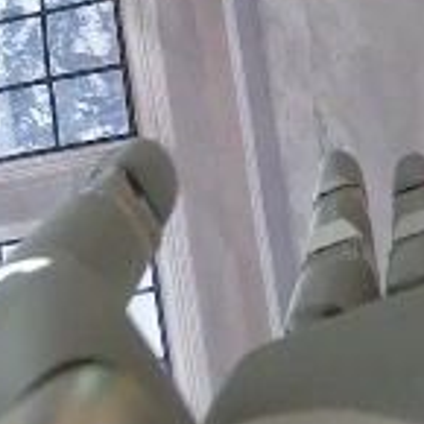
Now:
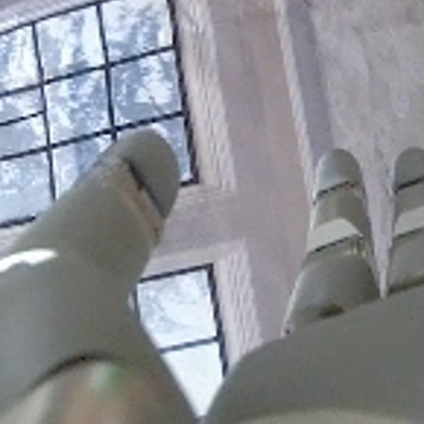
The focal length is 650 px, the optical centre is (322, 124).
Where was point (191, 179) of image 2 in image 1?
[129, 133]
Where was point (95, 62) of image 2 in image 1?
[30, 9]
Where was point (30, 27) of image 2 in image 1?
out of view
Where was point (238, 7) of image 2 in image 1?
out of view
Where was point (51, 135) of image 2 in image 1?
out of view
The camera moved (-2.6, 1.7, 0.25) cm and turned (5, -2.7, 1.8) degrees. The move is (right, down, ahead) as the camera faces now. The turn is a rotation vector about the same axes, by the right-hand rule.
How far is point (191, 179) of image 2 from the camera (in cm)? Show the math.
Match in image 1: (129, 133)
Lens distortion: small, but non-square pixels can throw off triangulation
Depth: about 56.0 cm
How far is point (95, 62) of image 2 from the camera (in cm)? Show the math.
Match in image 1: (30, 9)
Lens distortion: small, but non-square pixels can throw off triangulation
Depth: about 59.8 cm
